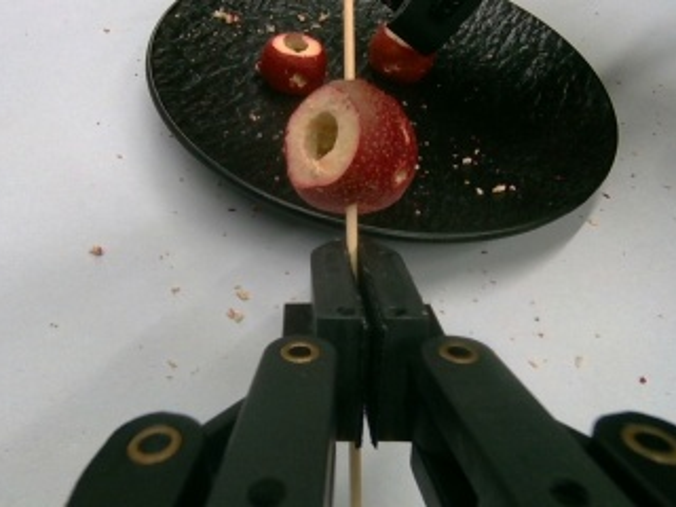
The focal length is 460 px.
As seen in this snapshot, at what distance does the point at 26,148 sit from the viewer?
0.175 m

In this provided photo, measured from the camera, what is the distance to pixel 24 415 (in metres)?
0.120

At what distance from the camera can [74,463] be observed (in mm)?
115

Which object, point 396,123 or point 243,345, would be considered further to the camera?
point 243,345

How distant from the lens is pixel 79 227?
158 millimetres

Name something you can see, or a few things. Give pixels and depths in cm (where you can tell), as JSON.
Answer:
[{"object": "black round plate", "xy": [535, 127], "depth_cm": 21.2}, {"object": "thin wooden skewer", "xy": [347, 43]}]

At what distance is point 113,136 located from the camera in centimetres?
18.7

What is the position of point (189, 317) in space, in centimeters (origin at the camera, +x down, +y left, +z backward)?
(2.1, 4.8, -14.5)

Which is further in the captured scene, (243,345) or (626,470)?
(243,345)

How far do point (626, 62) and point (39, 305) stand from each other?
1.099 feet

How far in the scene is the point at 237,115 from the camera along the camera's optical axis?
0.185 meters

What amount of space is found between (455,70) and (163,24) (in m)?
0.143

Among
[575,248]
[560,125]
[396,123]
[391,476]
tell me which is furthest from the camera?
[560,125]

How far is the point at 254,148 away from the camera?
17.2 centimetres

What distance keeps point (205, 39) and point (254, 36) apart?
26 millimetres

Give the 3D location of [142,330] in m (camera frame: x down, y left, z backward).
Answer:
(0.024, 0.062, -0.140)

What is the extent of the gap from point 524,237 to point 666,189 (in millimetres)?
86

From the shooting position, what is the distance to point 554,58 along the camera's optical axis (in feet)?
0.783
